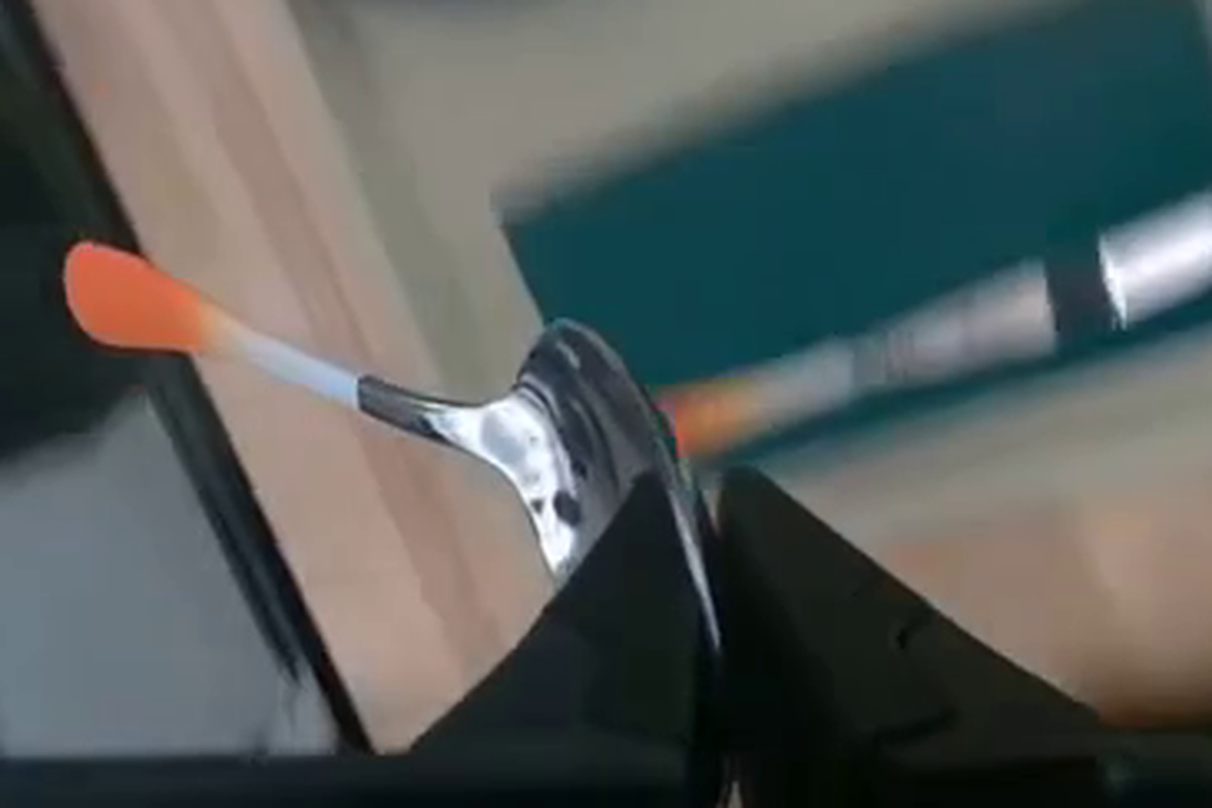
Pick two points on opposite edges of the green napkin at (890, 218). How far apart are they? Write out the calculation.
True size ~ 8.0 cm
Edge pixels: (837, 77), (922, 303)
Size in pixels = sqrt((922 - 837)**2 + (303 - 77)**2) = 241 px
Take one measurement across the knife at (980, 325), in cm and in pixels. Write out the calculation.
True size ~ 2.7 cm
Edge pixels: (967, 289), (995, 367)
Size in pixels = sqrt((995 - 967)**2 + (367 - 289)**2) = 83 px
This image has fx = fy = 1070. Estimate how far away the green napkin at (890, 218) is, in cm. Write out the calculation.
Depth = focal length * true size / size in pixels = 1070 * 8.0 / 241 = 35.5 cm
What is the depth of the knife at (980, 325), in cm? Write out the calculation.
Depth = focal length * true size / size in pixels = 1070 * 2.7 / 83 = 34.8 cm
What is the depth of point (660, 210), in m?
0.389
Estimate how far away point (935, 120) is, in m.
0.343
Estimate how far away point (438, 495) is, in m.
0.465
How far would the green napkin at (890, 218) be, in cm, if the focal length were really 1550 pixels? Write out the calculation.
Depth = focal length * true size / size in pixels = 1550 * 8.0 / 241 = 51.5 cm
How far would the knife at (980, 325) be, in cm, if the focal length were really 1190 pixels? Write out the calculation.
Depth = focal length * true size / size in pixels = 1190 * 2.7 / 83 = 38.7 cm
